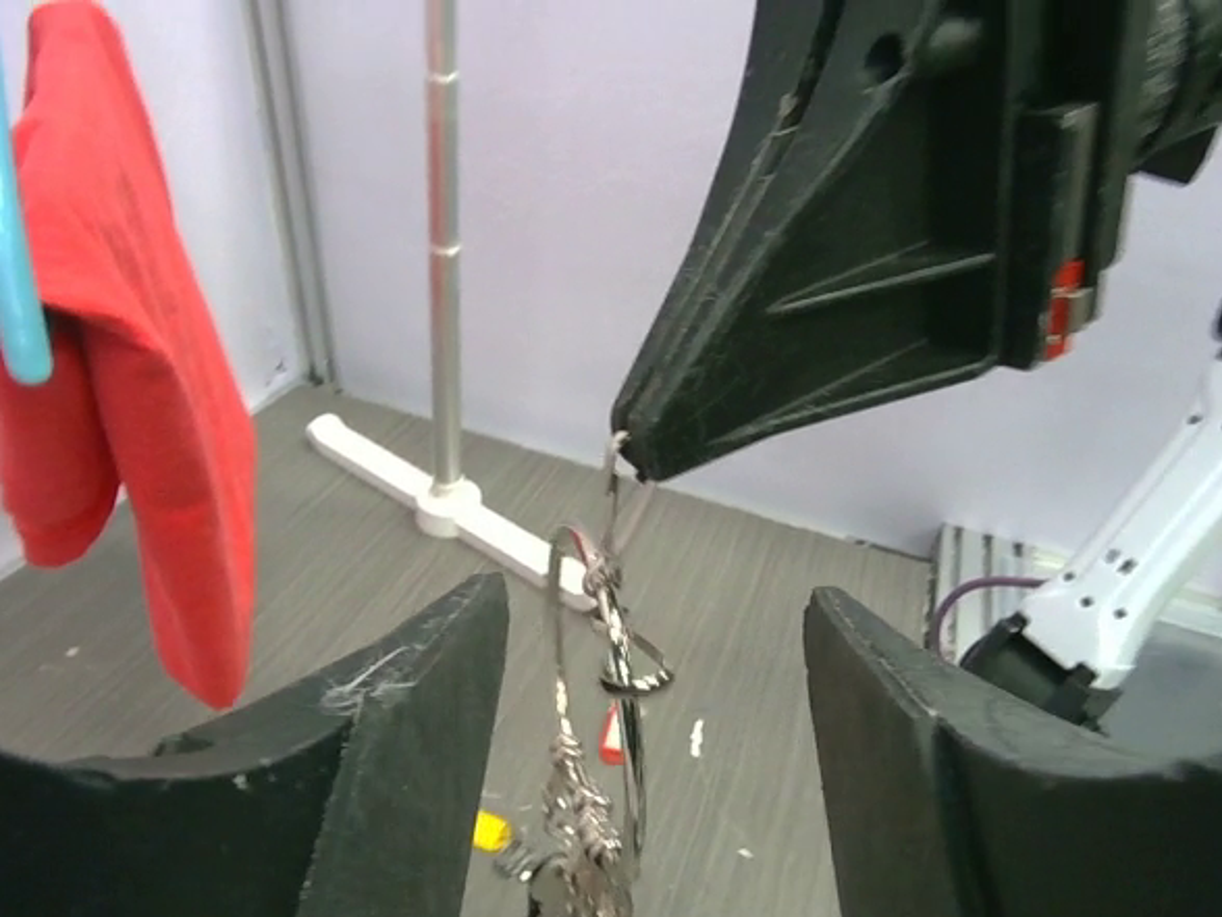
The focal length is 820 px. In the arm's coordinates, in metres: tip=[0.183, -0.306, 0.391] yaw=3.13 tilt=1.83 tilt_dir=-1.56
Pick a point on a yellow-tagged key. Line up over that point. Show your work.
Yellow-tagged key: at (491, 836)
Where the gripper would land: below the picture
Error right in the picture ≈ -0.072 m
Error up in the picture ≈ 0.179 m
Picture right, in the arm's axes = (cos(yaw), sin(yaw)) = (cos(3.13), sin(3.13)) = (-1.000, 0.012)
Picture up, in the arm's axes = (-sin(yaw), cos(yaw)) = (-0.012, -1.000)
Move = error right × picture right + error up × picture up = -0.072 × (-1.000, 0.012) + 0.179 × (-0.012, -1.000) = (0.070, -0.180) m
Goal = tip + move = (0.183, -0.306) + (0.070, -0.180) = (0.253, -0.486) m
Length of the move = √(0.070² + (-0.180)²) = 0.193 m
Lined up to begin with (within 0.02 m)? 0.193 ≥ 0.02, so no
